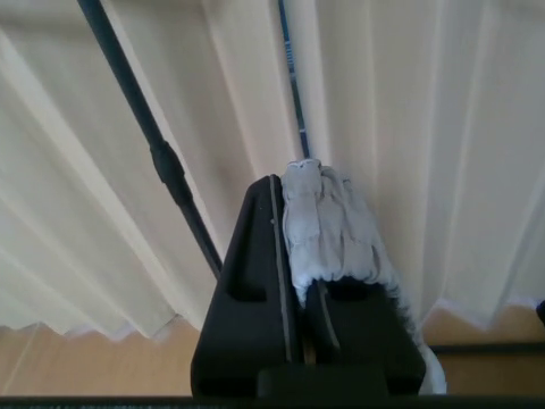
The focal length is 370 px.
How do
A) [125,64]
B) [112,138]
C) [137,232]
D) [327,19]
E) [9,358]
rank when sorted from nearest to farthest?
[125,64] → [327,19] → [112,138] → [137,232] → [9,358]

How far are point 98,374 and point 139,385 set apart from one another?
0.167 meters

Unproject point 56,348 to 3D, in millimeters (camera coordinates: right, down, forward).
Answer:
(-783, 520, 1300)

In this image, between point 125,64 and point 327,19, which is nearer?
point 125,64

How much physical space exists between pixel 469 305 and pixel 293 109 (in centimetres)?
78.7

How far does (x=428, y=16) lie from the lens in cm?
50.4

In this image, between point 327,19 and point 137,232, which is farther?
point 137,232

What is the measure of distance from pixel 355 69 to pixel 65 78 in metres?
0.474

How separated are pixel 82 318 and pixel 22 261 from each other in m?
0.290

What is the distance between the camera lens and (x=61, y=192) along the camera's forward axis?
81.1cm

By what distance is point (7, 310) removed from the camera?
1.285 m

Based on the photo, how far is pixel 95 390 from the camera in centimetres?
117.2

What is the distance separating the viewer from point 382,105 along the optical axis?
2.131 ft

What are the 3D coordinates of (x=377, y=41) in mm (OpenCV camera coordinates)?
(162, -253, 578)

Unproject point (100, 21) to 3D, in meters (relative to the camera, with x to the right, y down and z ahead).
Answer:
(-0.171, -0.183, 0.359)

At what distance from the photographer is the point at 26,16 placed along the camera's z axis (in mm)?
521

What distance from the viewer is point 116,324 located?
1214 millimetres

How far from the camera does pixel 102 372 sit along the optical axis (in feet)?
3.955

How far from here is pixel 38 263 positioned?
3.211 feet

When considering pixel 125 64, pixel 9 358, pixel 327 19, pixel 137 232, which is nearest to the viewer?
pixel 125 64

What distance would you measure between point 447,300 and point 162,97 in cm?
93.6

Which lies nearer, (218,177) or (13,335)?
(218,177)

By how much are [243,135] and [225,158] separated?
0.189ft
